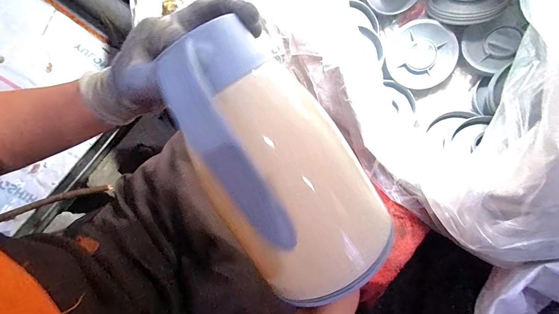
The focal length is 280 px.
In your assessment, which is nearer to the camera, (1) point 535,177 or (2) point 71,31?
(1) point 535,177

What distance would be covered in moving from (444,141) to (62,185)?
800 mm

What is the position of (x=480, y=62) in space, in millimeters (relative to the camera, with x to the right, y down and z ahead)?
(401, -189, 564)

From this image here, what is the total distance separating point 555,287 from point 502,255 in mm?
98

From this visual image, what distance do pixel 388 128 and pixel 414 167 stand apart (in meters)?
0.10

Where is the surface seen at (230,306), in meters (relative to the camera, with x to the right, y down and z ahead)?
(-0.068, 0.207, 0.392)

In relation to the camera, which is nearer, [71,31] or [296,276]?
[296,276]

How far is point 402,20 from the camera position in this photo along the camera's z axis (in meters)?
0.61

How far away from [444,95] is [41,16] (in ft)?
3.42

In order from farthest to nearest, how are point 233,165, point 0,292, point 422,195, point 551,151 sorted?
point 422,195 → point 551,151 → point 0,292 → point 233,165

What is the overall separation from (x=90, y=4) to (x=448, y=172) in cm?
101.8

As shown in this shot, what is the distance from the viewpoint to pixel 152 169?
0.43m

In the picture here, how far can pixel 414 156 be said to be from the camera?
60.2 cm

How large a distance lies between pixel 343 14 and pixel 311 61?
0.17 m

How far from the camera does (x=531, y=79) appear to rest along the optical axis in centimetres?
36.3

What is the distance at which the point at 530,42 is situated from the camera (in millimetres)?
381

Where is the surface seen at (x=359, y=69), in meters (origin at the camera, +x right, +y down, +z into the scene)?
(0.181, -0.198, 0.638)

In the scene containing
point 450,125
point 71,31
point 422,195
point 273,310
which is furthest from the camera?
point 71,31

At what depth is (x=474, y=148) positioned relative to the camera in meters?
0.54

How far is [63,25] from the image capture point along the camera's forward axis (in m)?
0.79

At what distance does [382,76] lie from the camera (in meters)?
0.63

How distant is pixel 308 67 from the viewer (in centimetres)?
49.0

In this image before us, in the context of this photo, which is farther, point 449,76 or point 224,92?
point 449,76
